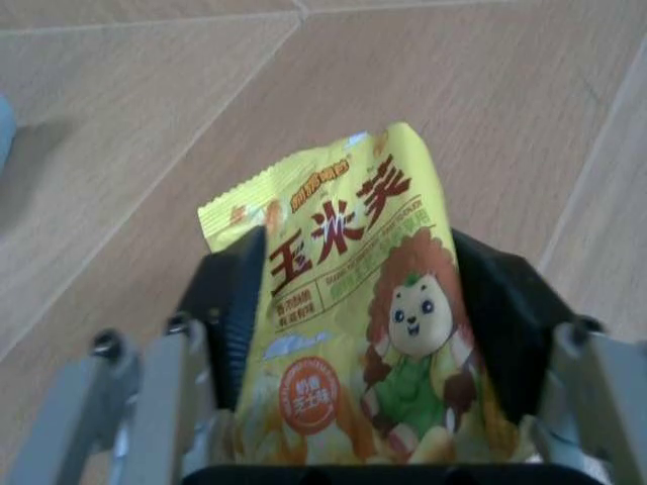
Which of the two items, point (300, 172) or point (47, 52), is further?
point (47, 52)

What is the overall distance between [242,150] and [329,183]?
0.05 m

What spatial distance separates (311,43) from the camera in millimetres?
173

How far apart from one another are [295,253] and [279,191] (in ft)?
0.07

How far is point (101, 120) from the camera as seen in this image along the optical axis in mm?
158

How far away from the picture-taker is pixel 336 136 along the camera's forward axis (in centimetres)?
15.8

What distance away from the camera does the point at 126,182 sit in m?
0.15

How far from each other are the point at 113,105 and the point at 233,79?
2.34 inches

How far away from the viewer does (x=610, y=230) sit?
0.15 metres

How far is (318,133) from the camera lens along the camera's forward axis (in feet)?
0.52

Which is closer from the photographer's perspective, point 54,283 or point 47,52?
point 54,283

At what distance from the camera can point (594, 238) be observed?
148 mm

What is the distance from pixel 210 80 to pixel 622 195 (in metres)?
0.20

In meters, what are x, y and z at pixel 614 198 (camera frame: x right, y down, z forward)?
(0.139, -0.016, 0.153)

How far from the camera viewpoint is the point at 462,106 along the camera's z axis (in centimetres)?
16.5

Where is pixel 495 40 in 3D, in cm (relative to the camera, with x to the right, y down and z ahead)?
(9.5, -8.3, 17.7)

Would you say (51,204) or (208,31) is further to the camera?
(208,31)

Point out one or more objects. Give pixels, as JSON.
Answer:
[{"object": "yellow wrapper", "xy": [349, 332]}]
